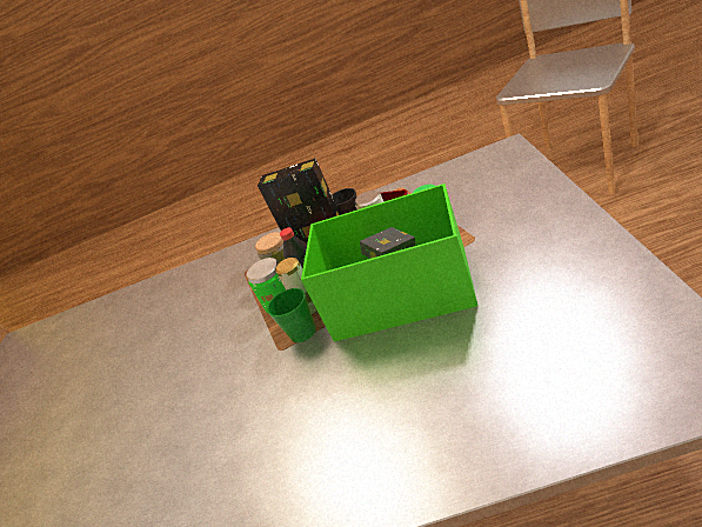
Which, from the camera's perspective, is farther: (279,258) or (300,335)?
(279,258)

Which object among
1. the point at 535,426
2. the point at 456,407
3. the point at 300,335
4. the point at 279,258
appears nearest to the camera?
the point at 535,426

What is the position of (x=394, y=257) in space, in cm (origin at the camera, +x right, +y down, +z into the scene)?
(7.9, -1.2, 98.5)

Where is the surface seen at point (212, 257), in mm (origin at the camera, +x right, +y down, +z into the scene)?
(-415, -19, 1620)

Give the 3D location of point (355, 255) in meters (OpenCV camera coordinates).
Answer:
(0.011, -0.017, 1.224)

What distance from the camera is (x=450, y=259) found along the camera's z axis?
984 millimetres

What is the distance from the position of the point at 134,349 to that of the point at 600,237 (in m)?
1.115

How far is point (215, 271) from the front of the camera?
154.2 centimetres

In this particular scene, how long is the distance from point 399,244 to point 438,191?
0.155 metres

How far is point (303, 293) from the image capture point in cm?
112.8

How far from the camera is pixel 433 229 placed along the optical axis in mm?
1177

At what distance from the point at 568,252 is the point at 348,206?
574 millimetres

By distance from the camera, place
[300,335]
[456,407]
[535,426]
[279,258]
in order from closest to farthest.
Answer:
[535,426], [456,407], [300,335], [279,258]

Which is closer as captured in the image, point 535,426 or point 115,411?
point 535,426

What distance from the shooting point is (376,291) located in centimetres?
103.3

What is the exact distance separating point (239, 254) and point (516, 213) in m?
0.782

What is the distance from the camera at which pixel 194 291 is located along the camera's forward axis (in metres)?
1.494

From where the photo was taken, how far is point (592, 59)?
216.4 centimetres

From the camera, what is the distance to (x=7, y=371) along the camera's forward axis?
1516 millimetres

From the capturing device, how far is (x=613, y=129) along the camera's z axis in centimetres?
257.8

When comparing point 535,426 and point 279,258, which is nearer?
point 535,426

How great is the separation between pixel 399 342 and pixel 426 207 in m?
0.297

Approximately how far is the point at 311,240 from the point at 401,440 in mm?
457
